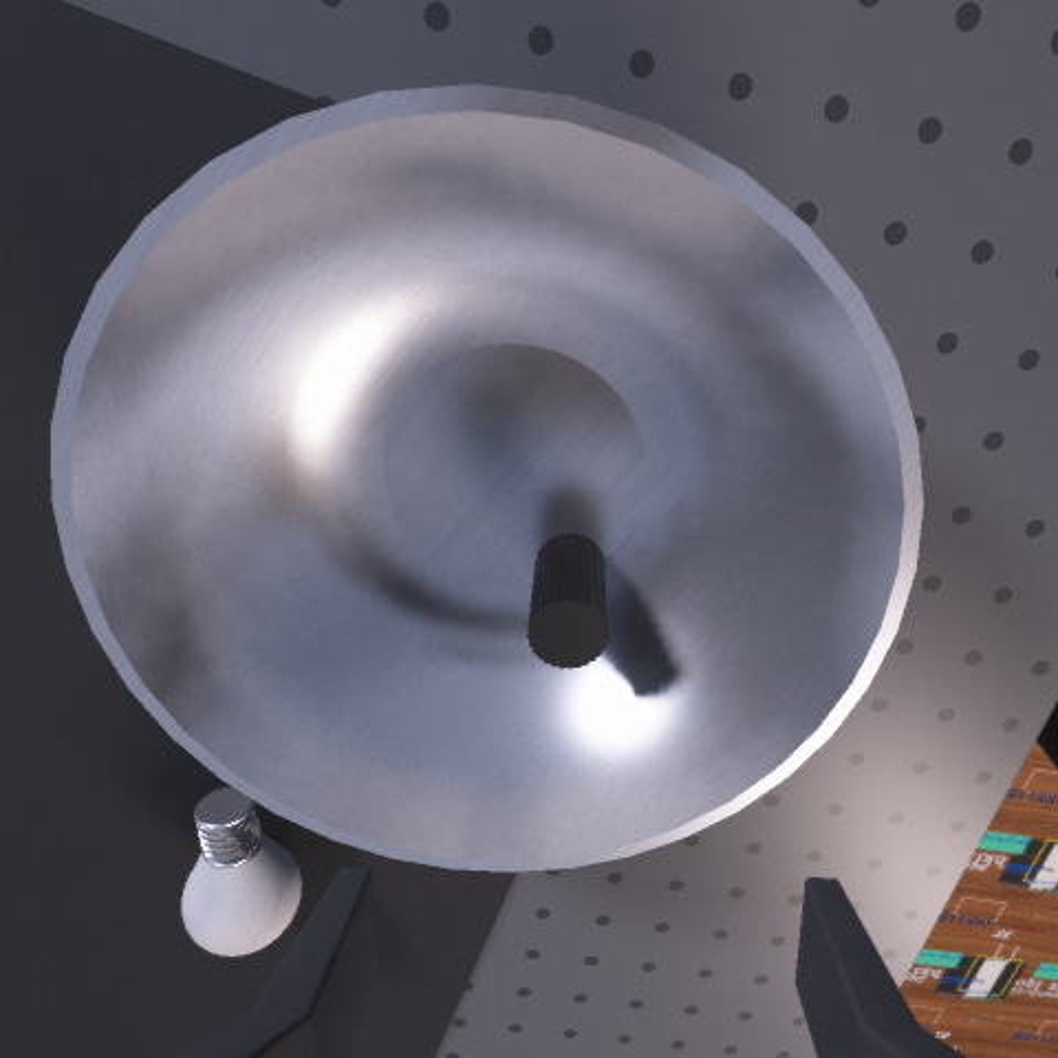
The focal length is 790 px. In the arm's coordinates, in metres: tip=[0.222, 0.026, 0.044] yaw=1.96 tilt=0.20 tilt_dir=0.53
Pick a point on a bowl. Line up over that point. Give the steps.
Bowl: pixel (459, 415)
Spot straight below the gripper: (585, 662)
Offset right in the image ≈ -0.027 m
Offset up in the image ≈ 0.040 m
Image right, in the arm's axes = (cos(yaw), sin(yaw)) = (cos(1.96), sin(1.96)) = (-0.379, 0.925)
Image up, in the arm's axes = (-sin(yaw), cos(yaw)) = (-0.925, -0.379)
Move = offset right × image right + offset up × image up = -0.027 × (-0.379, 0.925) + 0.040 × (-0.925, -0.379) = (-0.027, -0.040) m
Goal = tip + move = (0.222, 0.026) + (-0.027, -0.040) = (0.195, -0.014) m
Length of the move = √((-0.027)² + (-0.040)²) = 0.048 m
Lined up before moving (within 0.02 m)? 0.048 ≥ 0.02, so no
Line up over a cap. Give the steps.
Cap: pixel (569, 602)
Spot straight below the gripper: (585, 662)
Offset right in the image ≈ -0.003 m
Offset up in the image ≈ 0.013 m
Image right, in the arm's axes = (cos(yaw), sin(yaw)) = (cos(1.96), sin(1.96)) = (-0.379, 0.925)
Image up, in the arm's axes = (-sin(yaw), cos(yaw)) = (-0.925, -0.379)
Move = offset right × image right + offset up × image up = -0.003 × (-0.379, 0.925) + 0.013 × (-0.925, -0.379) = (-0.011, -0.008) m
Goal = tip + move = (0.222, 0.026) + (-0.011, -0.008) = (0.211, 0.018) m
Length of the move = √((-0.011)² + (-0.008)²) = 0.014 m
Lined up before moving (within 0.02 m)? 0.014 < 0.02, so yes
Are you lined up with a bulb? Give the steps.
Bulb: pixel (239, 878)
Spot straight below the gripper: (585, 662)
Offset right in the image ≈ -0.084 m
Offset up in the image ≈ -0.074 m
Image right, in the arm's axes = (cos(yaw), sin(yaw)) = (cos(1.96), sin(1.96)) = (-0.379, 0.925)
Image up, in the arm's axes = (-sin(yaw), cos(yaw)) = (-0.925, -0.379)
Move = offset right × image right + offset up × image up = -0.084 × (-0.379, 0.925) + (-0.074) × (-0.925, -0.379) = (0.100, -0.050) m
Goal = tip + move = (0.222, 0.026) + (0.100, -0.050) = (0.322, -0.024) m
Length of the move = √(0.100² + (-0.050)²) = 0.112 m
Lined up (within 0.02 m)? 0.112 ≥ 0.02, so no
